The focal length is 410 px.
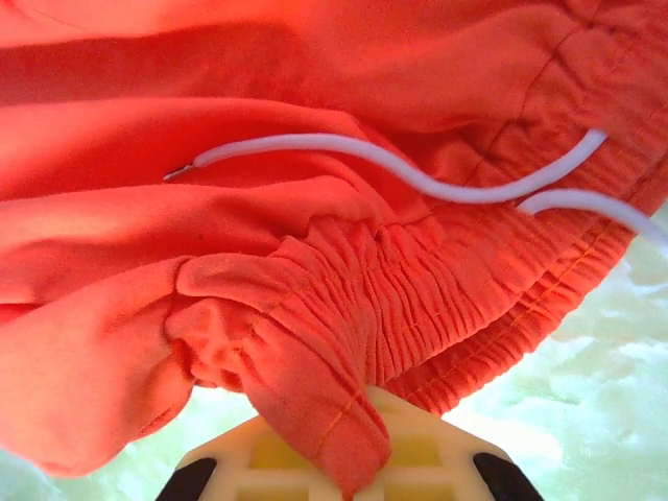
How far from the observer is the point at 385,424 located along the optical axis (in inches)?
2.88

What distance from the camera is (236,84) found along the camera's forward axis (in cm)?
15.1

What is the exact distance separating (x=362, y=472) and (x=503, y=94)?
0.126m

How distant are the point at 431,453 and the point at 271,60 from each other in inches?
5.38

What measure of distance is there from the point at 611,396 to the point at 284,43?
182 mm

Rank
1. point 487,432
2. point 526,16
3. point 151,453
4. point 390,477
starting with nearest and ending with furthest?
point 390,477 < point 526,16 < point 487,432 < point 151,453

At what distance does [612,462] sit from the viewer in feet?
0.525

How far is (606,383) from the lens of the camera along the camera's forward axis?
15.7cm

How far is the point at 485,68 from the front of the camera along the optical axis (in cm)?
13.5

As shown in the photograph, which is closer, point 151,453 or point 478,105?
point 478,105

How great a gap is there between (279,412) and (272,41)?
0.422ft

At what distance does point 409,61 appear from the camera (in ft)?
0.457

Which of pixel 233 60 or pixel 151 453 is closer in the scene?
pixel 233 60

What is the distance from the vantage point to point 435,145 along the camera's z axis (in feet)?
0.482

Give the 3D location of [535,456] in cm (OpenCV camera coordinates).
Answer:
(8.4, 8.7, 17.1)

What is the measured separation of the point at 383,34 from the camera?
0.460 ft

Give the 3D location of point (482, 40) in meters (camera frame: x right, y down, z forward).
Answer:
(0.049, -0.070, 0.134)
